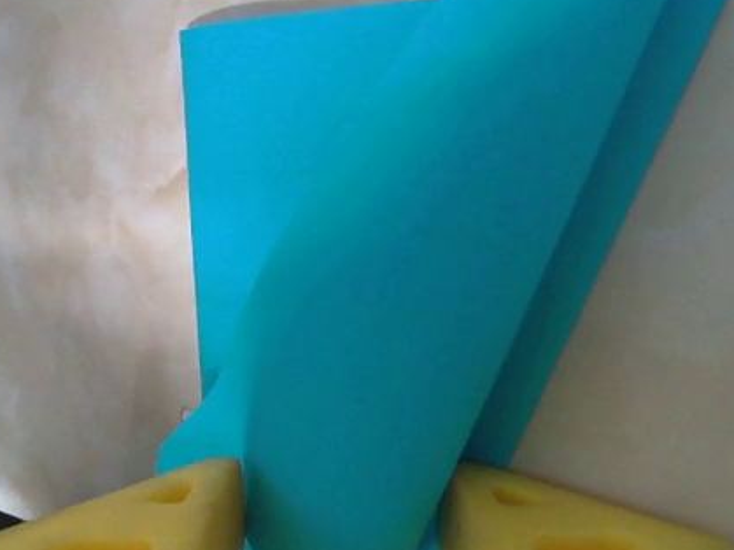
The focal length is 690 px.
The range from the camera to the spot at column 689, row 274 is 7 centimeters.
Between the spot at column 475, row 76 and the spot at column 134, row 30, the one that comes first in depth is the spot at column 475, row 76.
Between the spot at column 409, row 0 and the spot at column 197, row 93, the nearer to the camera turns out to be the spot at column 409, row 0.
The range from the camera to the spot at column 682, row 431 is 7 centimeters.
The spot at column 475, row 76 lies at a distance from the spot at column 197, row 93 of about 6 centimeters.
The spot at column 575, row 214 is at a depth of 8 centimeters.
